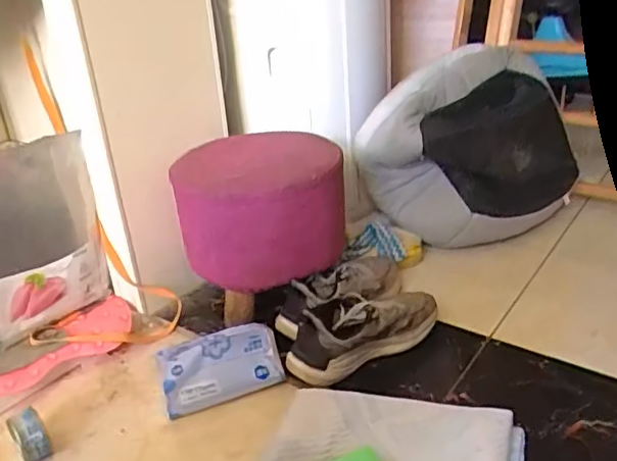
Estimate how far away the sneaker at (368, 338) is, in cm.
89.8
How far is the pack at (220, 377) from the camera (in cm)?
85.3
